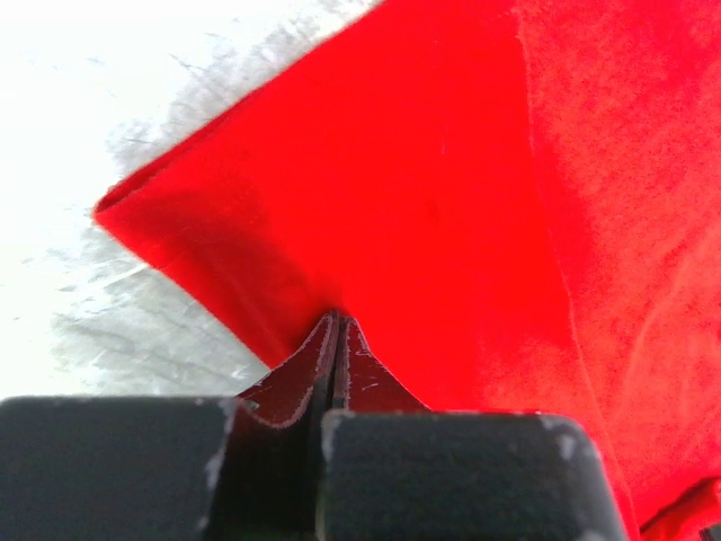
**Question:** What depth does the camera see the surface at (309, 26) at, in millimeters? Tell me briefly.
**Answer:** Somewhere near 113mm.

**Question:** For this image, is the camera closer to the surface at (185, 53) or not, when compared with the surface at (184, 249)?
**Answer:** yes

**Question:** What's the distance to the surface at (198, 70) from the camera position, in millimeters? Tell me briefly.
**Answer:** About 108mm.

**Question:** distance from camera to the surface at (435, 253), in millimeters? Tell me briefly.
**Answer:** Roughly 160mm.

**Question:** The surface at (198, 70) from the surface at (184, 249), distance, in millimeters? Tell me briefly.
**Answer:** Roughly 48mm.

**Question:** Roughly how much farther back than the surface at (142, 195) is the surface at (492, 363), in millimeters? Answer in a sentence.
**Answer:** It's 79mm deeper.

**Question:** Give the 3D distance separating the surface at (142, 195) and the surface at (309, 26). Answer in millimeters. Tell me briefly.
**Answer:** approx 62mm

